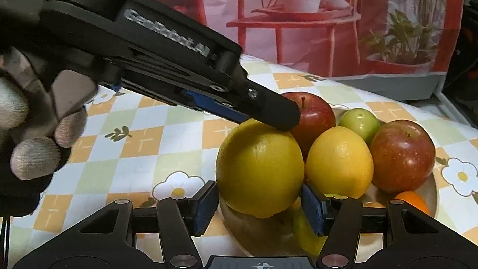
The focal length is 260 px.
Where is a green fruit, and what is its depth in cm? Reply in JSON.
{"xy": [360, 121], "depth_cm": 23.2}
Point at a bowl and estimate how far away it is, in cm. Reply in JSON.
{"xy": [270, 236], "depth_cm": 18.6}
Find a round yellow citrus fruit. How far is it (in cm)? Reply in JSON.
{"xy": [259, 160], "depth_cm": 12.5}
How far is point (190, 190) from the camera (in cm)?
24.2
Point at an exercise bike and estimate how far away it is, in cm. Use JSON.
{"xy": [467, 74], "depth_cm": 87.0}
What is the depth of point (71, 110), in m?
0.104
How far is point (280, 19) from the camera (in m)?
0.794
